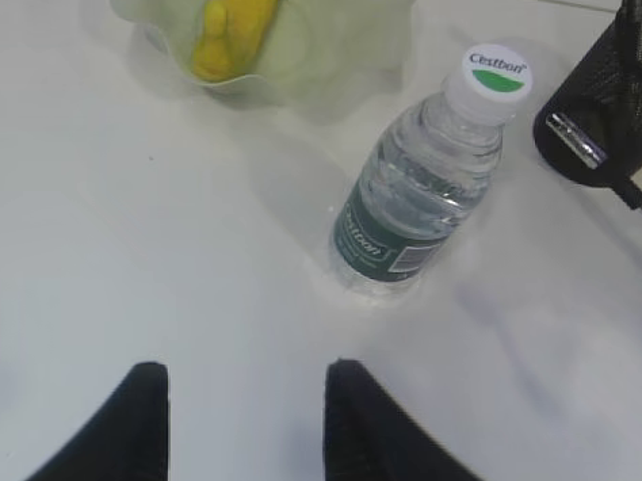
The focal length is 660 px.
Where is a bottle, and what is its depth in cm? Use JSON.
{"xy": [425, 175], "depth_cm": 31.3}
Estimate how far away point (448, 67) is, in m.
0.521
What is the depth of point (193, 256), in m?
0.414
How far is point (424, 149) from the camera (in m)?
0.308
